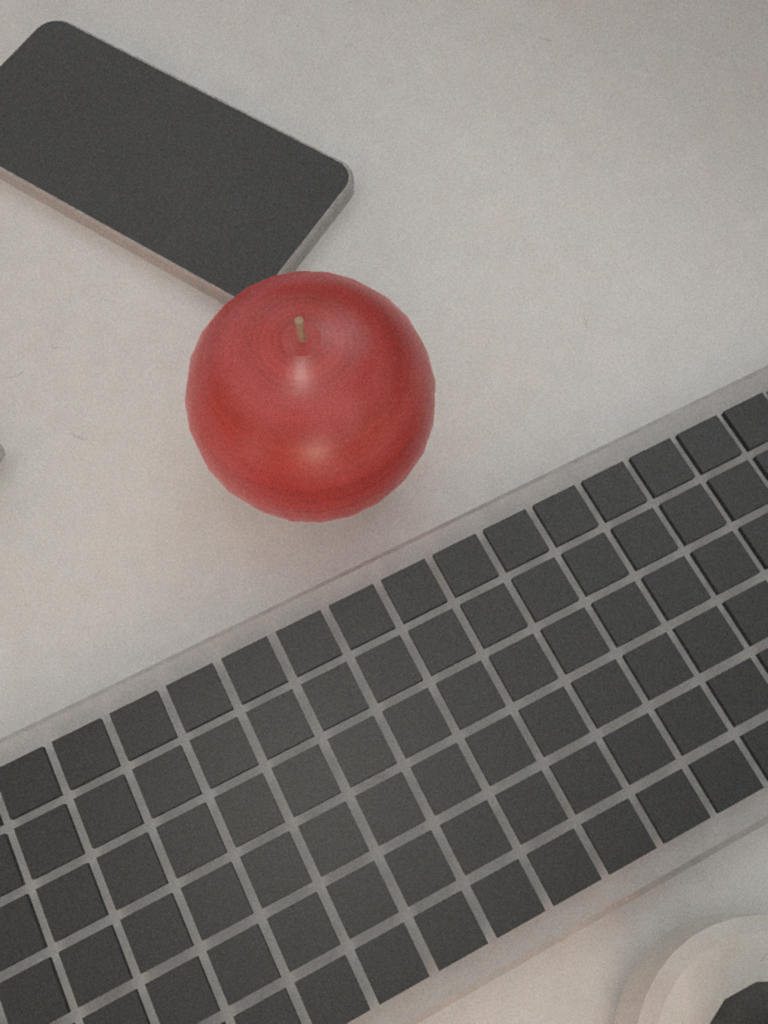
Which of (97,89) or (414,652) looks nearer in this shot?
(414,652)

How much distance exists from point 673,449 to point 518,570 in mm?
69

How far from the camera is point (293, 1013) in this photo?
0.922 feet

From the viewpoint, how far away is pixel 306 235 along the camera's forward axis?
0.384m

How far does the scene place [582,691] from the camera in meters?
0.312

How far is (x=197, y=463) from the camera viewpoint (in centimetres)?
36.0

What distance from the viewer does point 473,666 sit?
316mm

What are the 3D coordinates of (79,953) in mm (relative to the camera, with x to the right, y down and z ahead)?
(-87, 127, 287)

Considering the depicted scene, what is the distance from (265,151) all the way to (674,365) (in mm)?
181

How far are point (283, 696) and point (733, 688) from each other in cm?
14.0

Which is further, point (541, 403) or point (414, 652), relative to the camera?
point (541, 403)

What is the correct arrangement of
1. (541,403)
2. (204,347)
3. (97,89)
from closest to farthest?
(204,347)
(541,403)
(97,89)

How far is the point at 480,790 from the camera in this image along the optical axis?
302 millimetres

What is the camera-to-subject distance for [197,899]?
0.292 meters

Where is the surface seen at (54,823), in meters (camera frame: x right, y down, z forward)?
(-0.099, 0.093, 0.300)

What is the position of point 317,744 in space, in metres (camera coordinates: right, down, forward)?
(-0.020, 0.071, 0.307)

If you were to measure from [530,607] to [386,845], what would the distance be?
0.086 metres

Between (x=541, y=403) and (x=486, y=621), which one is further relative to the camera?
(x=541, y=403)

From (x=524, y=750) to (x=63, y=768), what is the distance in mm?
141

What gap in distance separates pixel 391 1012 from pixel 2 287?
0.292m

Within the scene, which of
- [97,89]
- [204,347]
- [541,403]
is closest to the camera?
[204,347]

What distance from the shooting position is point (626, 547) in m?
0.329

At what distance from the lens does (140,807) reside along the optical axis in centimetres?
30.4
